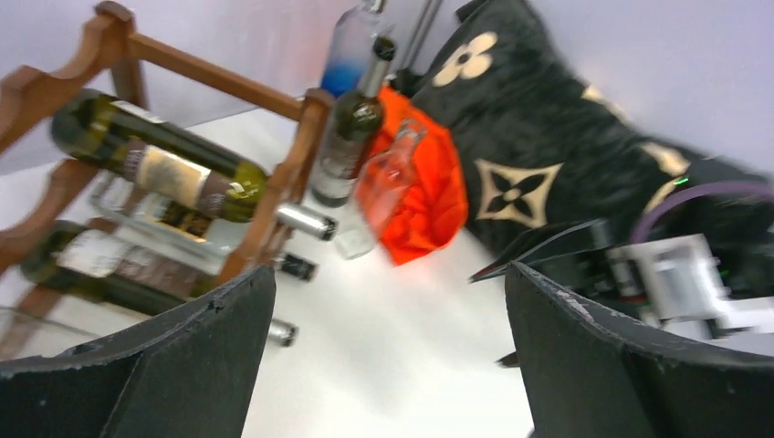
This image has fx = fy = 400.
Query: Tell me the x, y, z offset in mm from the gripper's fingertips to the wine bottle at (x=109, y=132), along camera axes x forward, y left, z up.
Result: (234, 277, 104)
